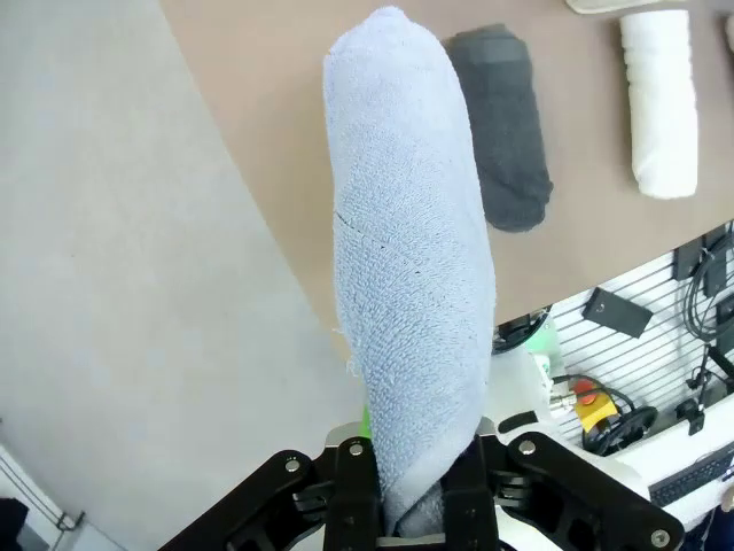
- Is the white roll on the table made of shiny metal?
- No, the white roll appears to be made of soft fabric.
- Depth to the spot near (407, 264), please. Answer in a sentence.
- It's about 12 centimetres away.
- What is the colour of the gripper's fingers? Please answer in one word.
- Black
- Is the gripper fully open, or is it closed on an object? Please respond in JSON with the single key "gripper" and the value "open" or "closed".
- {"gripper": "closed"}
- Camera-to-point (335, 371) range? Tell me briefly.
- Approximately 164 centimetres.
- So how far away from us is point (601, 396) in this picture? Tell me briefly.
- 68 centimetres or so.
